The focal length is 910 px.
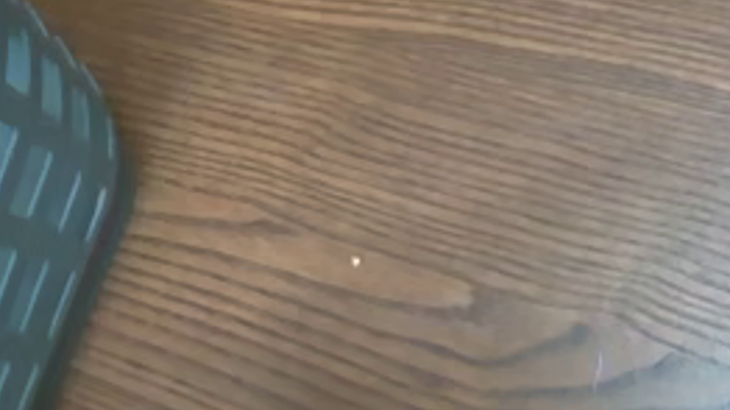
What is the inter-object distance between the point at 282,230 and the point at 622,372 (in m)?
0.132

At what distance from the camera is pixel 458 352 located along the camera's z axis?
0.326m

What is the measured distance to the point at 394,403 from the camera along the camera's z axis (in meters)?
0.326

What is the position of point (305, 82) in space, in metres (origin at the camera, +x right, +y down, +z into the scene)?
(-0.025, -0.048, 0.363)

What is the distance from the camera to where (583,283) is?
32.4cm

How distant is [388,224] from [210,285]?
73 millimetres

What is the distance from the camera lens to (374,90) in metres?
0.357

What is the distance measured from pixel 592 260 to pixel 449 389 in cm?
6.6

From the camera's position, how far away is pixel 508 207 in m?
0.335

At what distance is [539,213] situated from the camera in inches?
13.11

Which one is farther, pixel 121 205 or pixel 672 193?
pixel 121 205

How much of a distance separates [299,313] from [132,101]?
11.8cm

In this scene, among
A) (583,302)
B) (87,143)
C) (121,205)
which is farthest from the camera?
(121,205)

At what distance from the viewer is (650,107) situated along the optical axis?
334mm

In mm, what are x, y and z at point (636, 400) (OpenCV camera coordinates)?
(89, 65, 311)

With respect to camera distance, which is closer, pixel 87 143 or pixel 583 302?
pixel 87 143

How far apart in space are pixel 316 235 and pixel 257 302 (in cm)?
3.4

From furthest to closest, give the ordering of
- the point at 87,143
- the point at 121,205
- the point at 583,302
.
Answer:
1. the point at 121,205
2. the point at 583,302
3. the point at 87,143

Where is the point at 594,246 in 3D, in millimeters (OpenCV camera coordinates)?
(78, 15, 326)

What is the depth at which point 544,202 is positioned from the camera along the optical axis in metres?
0.333

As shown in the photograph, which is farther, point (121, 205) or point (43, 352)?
point (121, 205)

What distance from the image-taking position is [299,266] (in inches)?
13.59

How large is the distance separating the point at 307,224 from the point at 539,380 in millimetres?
102
